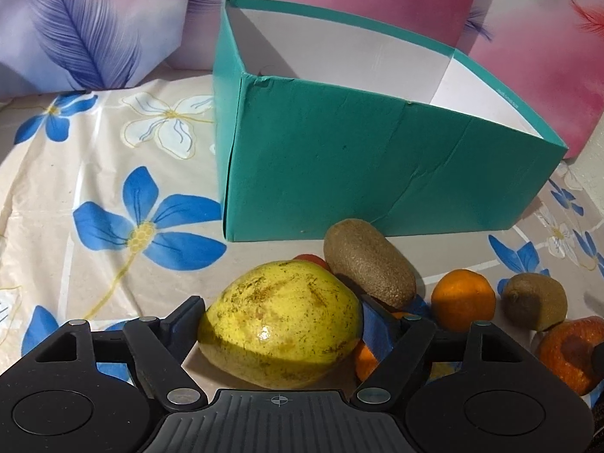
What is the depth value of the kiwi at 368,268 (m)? The kiwi at 368,268 sits about 0.163 meters away.
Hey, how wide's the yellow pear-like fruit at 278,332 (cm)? My estimate is 5.1 centimeters.
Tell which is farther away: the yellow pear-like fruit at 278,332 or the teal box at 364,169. That's the teal box.
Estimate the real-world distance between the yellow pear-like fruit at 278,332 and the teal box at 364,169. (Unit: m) They're about 0.099 meters apart.
